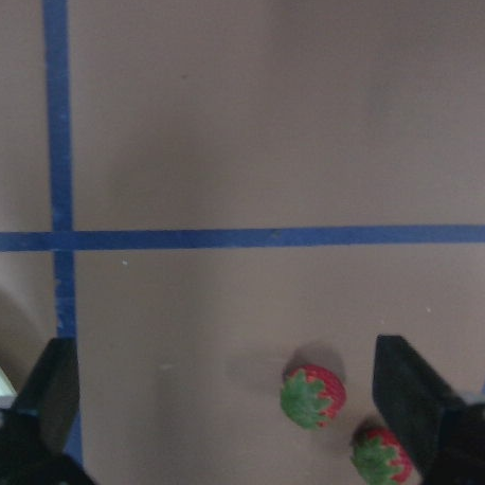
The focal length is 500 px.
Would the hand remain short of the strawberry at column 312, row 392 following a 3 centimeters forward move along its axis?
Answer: Yes.
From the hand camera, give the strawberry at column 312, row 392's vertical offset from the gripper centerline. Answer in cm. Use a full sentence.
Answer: In end-effector coordinates, the vertical delta from the gripper's pointing axis to the strawberry at column 312, row 392 is 5.8 centimeters down.
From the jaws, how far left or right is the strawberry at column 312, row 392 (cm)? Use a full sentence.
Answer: The off-center distance of the strawberry at column 312, row 392 from the gripper centerline is 4.8 centimeters to the right.
